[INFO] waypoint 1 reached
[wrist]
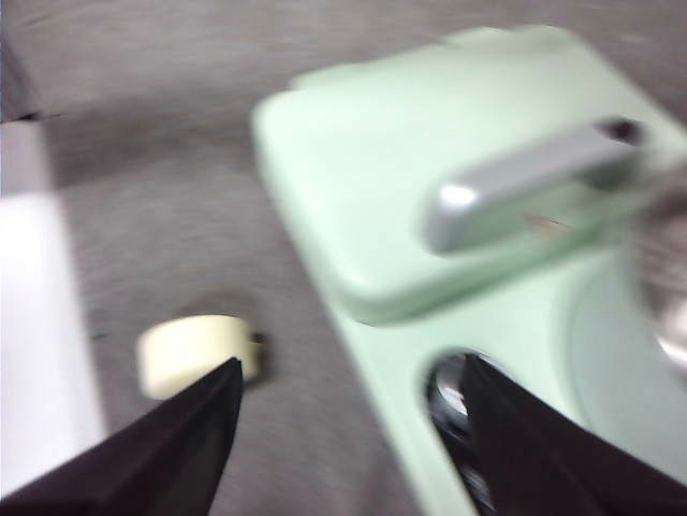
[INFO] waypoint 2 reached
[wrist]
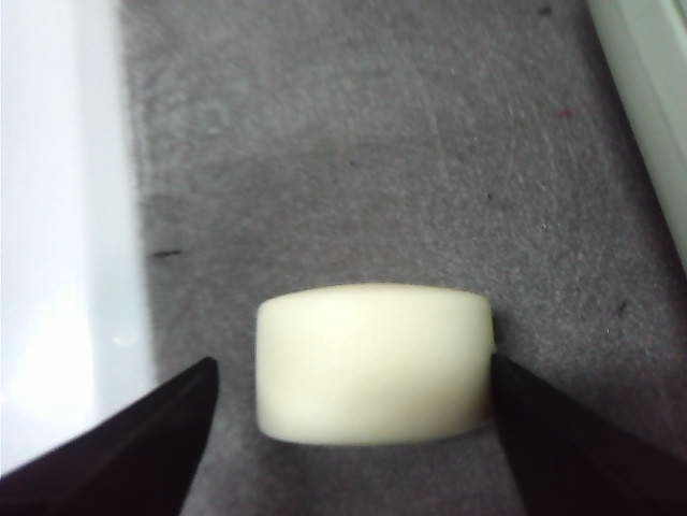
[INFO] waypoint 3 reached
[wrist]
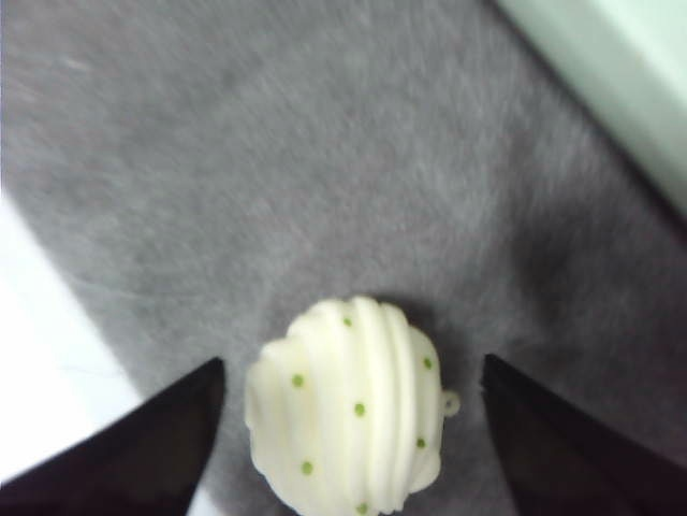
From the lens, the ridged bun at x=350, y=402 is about 0.11 m away.
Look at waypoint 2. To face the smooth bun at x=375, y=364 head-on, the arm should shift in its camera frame up.
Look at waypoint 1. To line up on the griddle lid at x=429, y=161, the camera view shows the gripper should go up.
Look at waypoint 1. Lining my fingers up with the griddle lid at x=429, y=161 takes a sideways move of 0.05 m right.
